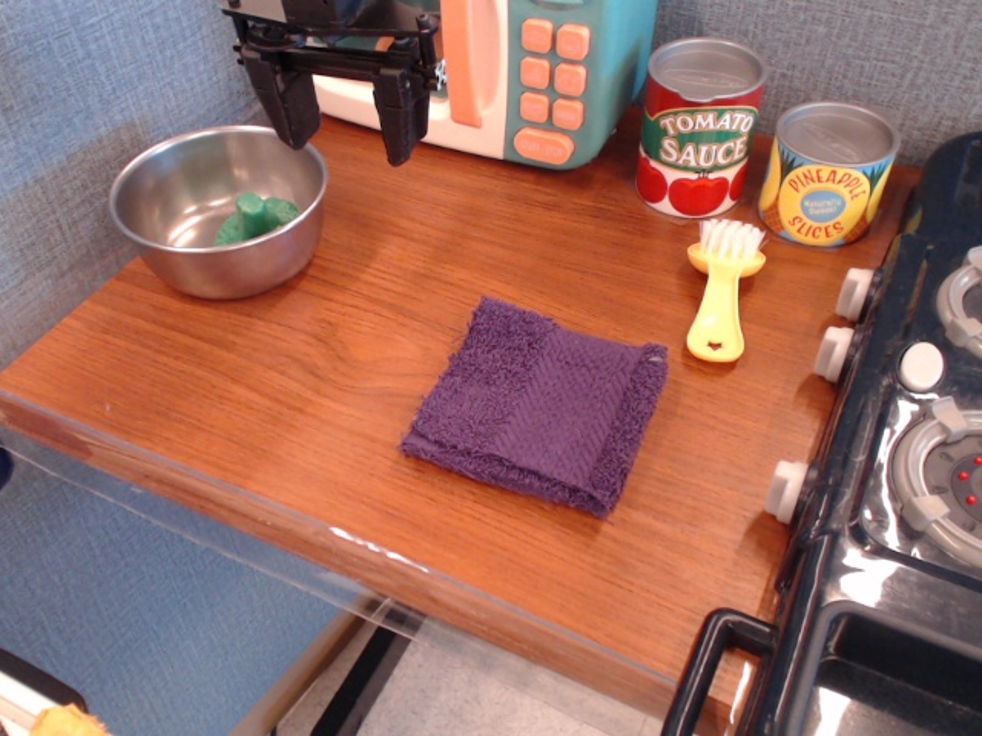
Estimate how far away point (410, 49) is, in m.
0.390
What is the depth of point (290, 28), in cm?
39.5
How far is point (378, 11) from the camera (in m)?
0.393
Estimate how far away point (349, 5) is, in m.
0.386
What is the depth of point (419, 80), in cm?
39.7
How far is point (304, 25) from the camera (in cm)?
39.1
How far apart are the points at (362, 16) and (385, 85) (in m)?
0.030
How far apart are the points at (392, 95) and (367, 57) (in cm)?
2.3
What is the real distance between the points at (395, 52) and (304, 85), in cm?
6.8
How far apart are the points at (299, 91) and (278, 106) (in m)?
0.017
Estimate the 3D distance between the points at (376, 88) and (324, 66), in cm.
3.2
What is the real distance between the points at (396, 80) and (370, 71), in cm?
2.1
